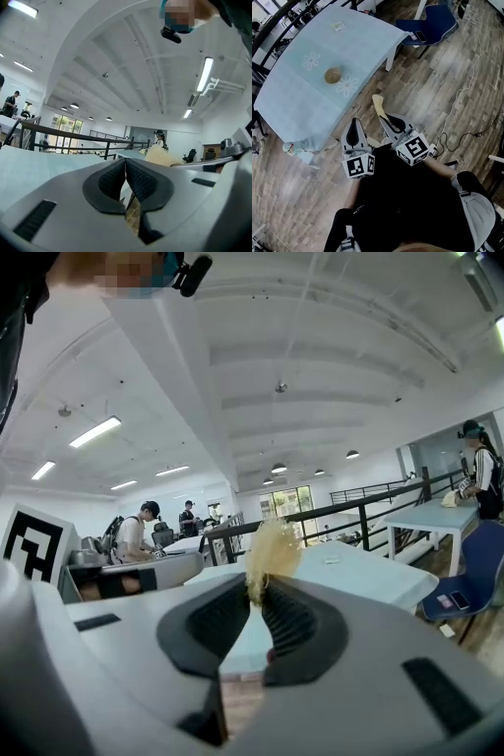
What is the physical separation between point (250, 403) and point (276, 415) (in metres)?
0.963

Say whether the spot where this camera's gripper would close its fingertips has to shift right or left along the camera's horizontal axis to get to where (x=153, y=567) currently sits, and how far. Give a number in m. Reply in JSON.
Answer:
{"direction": "left", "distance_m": 0.081}

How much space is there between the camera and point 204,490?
18.440ft

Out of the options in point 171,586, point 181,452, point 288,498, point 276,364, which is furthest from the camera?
point 288,498

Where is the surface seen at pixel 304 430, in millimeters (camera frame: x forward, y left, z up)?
(4732, -1837, 2626)

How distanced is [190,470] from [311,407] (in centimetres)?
469.6

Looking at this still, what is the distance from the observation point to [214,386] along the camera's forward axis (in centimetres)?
247.2

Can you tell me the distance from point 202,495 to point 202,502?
26.2 centimetres

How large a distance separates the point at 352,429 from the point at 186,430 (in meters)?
6.073

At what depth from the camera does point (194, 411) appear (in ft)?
4.090

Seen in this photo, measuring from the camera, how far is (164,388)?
83.7 centimetres

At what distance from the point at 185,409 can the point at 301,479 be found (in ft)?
20.208

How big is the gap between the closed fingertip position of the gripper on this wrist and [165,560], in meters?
0.076

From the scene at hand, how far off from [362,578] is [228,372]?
10.943 ft

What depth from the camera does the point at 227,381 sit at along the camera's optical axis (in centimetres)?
241.4

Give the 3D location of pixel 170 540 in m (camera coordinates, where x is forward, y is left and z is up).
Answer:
(2.961, 1.746, -0.771)

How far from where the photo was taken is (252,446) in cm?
537.6

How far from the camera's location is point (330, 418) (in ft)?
13.767

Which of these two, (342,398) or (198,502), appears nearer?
(342,398)

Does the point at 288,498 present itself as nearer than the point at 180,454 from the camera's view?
No

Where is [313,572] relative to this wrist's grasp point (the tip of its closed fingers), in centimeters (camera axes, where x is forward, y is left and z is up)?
(59.4, -32.0, -30.7)

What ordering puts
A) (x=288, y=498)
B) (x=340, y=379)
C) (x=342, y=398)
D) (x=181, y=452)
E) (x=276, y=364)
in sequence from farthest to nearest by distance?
(x=288, y=498)
(x=181, y=452)
(x=342, y=398)
(x=340, y=379)
(x=276, y=364)

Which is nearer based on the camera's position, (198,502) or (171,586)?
(171,586)

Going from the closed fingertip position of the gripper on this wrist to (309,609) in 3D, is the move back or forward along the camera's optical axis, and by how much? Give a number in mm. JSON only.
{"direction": "back", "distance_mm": 48}

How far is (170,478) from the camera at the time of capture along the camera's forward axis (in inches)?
210.92

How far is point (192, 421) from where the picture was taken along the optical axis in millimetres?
1388

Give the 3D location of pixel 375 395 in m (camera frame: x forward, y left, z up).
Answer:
(3.008, -3.620, 3.205)
